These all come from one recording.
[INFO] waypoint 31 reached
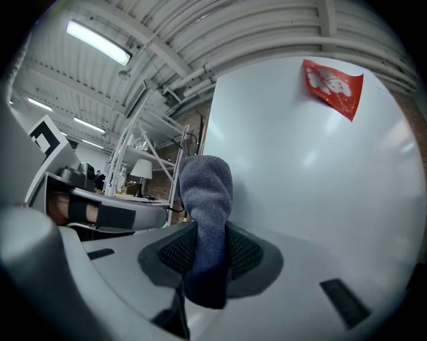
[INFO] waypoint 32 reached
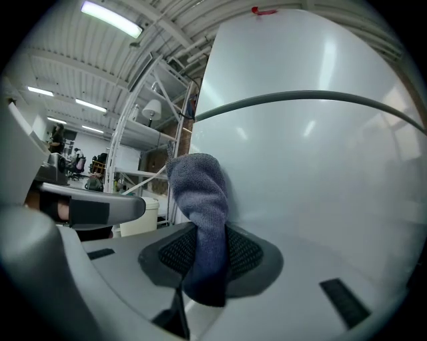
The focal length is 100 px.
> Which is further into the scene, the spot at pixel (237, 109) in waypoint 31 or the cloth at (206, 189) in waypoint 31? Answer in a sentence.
Between the spot at pixel (237, 109) in waypoint 31 and the cloth at (206, 189) in waypoint 31, the more distant from the lens is the spot at pixel (237, 109) in waypoint 31.
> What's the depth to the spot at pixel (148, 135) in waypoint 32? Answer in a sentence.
The camera sees the spot at pixel (148, 135) in waypoint 32 at a depth of 92.5 cm.
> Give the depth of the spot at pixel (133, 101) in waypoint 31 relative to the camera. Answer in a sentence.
In camera coordinates, the spot at pixel (133, 101) in waypoint 31 has a depth of 136.8 cm.
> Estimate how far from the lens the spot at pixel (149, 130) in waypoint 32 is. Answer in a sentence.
By my estimate, the spot at pixel (149, 130) in waypoint 32 is 79.7 cm from the camera.
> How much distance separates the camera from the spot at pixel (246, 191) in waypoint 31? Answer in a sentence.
The spot at pixel (246, 191) in waypoint 31 appears at a camera distance of 13.3 cm.
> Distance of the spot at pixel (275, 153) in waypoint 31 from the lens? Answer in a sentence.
The camera's distance to the spot at pixel (275, 153) in waypoint 31 comes out to 12.4 cm.
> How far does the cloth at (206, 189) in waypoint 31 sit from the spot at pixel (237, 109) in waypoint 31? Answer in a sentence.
The direct distance between the spot at pixel (237, 109) in waypoint 31 and the cloth at (206, 189) in waypoint 31 works out to 16.9 cm.
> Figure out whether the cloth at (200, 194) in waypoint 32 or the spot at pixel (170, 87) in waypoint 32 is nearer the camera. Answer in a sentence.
Of the spot at pixel (170, 87) in waypoint 32 and the cloth at (200, 194) in waypoint 32, the shallower in depth is the cloth at (200, 194) in waypoint 32.
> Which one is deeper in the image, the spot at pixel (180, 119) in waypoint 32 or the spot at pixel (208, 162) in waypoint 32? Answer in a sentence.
Seen from the camera, of the spot at pixel (208, 162) in waypoint 32 and the spot at pixel (180, 119) in waypoint 32 the further one is the spot at pixel (180, 119) in waypoint 32.
